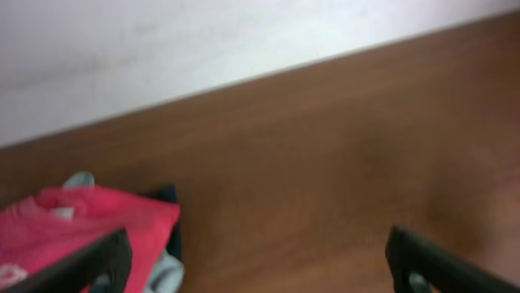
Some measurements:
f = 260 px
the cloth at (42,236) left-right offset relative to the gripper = Left by 25.1 cm
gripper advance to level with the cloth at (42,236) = 15.4 cm
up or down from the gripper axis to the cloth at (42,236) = Down
